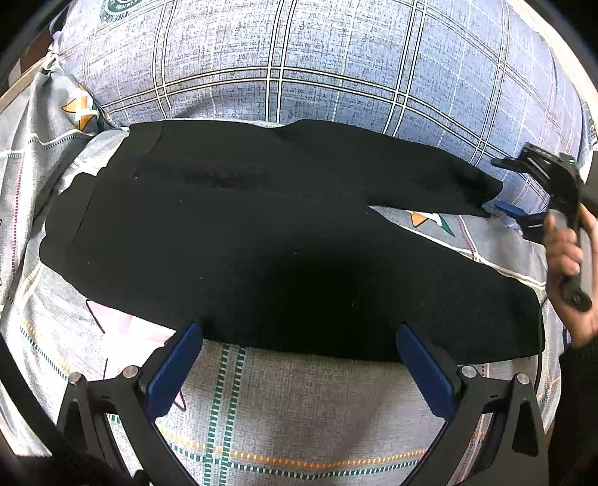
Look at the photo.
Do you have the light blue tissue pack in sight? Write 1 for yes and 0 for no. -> 0
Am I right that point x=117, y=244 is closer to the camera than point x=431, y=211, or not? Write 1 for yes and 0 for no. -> 1
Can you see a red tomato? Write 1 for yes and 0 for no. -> 0
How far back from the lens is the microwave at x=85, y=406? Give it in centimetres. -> not in this picture
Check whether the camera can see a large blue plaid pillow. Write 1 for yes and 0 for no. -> 1
